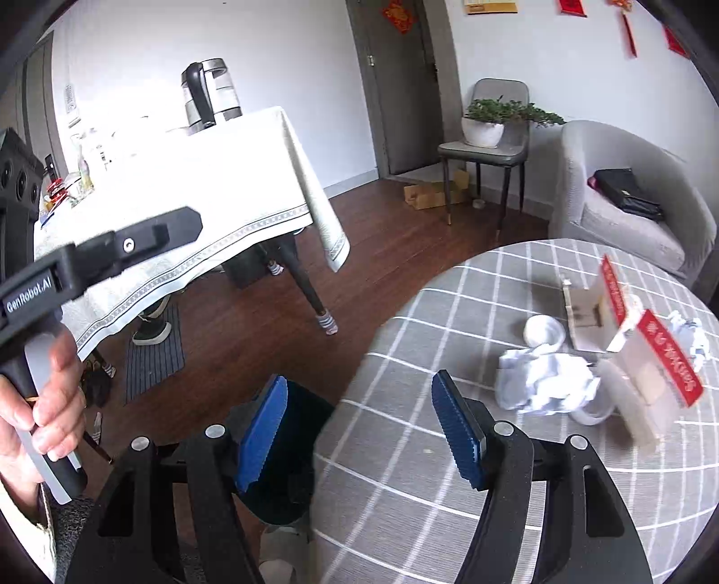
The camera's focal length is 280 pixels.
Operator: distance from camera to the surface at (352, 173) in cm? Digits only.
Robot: 211.1
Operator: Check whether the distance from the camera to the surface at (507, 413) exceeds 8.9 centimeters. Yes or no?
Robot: Yes
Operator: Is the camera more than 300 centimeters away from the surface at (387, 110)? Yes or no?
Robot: No
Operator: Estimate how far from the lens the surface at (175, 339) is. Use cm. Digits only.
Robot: 107.6
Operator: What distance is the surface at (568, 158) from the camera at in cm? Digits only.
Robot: 59.3
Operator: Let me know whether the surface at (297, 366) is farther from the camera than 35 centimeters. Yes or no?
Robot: Yes
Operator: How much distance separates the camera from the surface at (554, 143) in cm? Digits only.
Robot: 99.2
